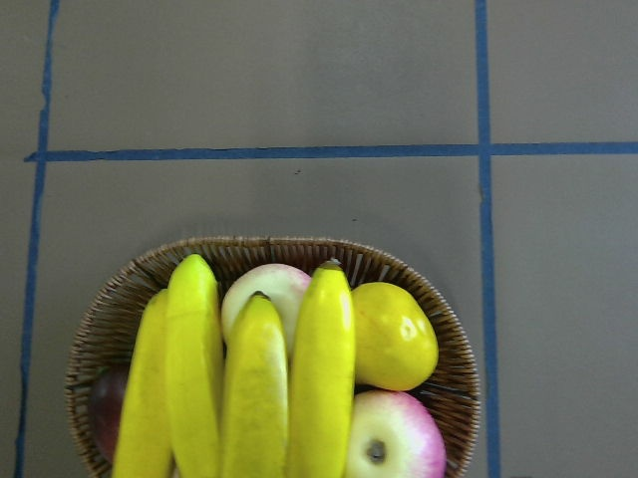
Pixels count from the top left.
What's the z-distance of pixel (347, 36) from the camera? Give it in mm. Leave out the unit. 413
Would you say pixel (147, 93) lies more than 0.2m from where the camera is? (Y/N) Y
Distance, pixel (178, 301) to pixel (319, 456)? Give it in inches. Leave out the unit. 5.6
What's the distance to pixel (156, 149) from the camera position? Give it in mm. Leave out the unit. 421
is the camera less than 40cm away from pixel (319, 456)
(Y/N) Y
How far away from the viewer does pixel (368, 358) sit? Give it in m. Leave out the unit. 0.306
